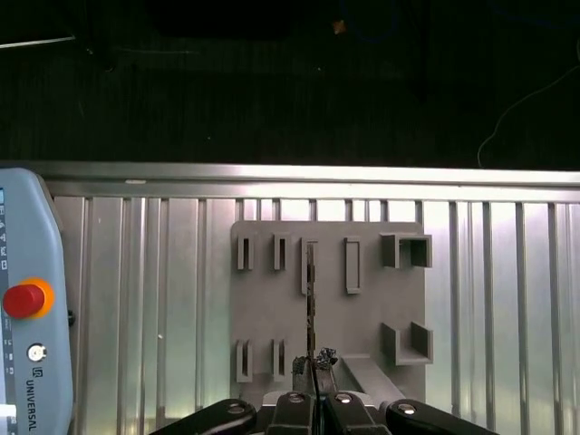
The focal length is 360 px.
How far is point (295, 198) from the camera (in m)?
0.390
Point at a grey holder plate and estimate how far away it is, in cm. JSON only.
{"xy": [369, 285], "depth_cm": 38.3}
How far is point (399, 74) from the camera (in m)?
1.241
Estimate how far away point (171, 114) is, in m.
1.175
